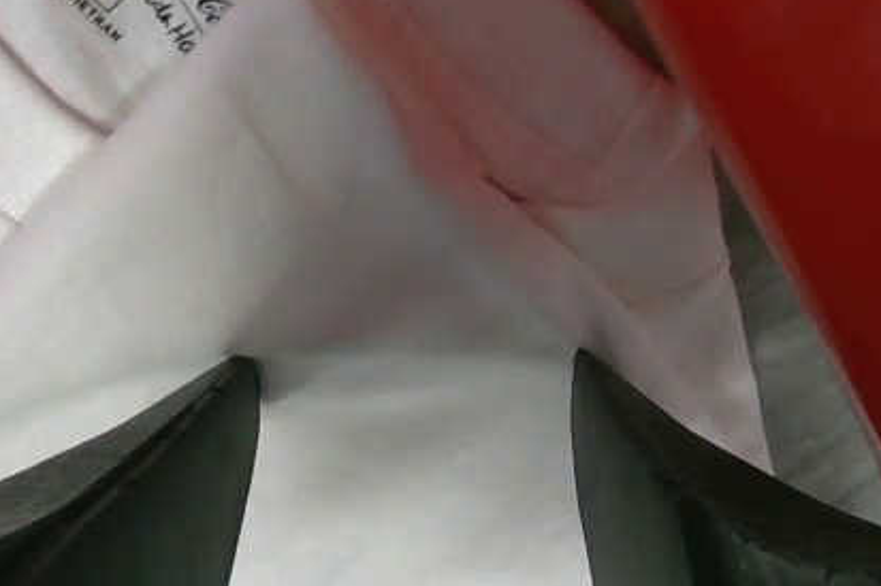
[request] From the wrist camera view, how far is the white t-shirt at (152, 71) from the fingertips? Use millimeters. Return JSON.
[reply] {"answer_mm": 67}
